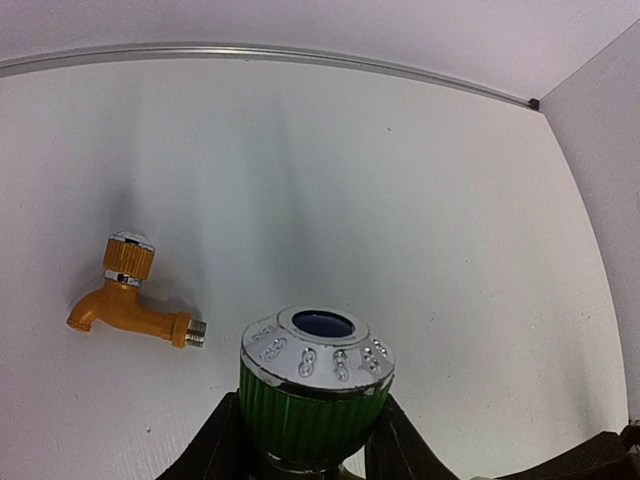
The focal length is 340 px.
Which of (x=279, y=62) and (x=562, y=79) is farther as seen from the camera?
(x=562, y=79)

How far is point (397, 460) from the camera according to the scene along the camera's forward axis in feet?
0.214

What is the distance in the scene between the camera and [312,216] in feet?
1.053

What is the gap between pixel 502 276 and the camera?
382mm

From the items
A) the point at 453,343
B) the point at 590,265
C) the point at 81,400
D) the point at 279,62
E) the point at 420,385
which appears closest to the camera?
the point at 81,400

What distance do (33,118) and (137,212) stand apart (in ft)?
0.559

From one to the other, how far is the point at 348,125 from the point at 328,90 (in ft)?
0.179

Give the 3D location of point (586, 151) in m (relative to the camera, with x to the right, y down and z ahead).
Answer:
(0.570, -0.171, 0.533)

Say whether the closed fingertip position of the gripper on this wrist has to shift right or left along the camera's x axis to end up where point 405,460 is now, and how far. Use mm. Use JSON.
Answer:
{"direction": "right", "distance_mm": 20}

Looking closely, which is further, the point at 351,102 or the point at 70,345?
the point at 351,102

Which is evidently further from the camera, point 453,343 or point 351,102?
point 351,102

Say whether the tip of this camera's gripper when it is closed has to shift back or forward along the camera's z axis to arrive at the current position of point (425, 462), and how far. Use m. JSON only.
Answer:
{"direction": "back", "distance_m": 0.035}

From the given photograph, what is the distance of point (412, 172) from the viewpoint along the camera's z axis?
385 mm

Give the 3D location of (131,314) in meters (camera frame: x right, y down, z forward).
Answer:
(-0.132, 0.059, 0.221)

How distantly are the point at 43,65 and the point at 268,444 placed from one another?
1.472 feet

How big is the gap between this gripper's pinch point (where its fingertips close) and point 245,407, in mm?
28

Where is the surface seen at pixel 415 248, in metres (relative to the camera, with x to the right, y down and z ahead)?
(0.110, 0.015, 0.348)

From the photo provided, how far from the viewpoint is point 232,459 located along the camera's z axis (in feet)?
0.247

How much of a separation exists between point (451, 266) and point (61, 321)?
38.4cm

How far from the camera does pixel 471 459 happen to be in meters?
0.285

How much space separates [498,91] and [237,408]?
2.334 feet

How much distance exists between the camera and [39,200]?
237 mm

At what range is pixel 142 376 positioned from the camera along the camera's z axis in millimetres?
225

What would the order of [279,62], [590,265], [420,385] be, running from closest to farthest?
[420,385] < [279,62] < [590,265]

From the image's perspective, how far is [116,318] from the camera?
0.217 m

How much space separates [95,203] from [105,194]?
12 mm

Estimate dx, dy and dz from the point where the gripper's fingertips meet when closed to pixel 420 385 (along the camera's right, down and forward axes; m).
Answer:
(0.105, 0.095, 0.203)
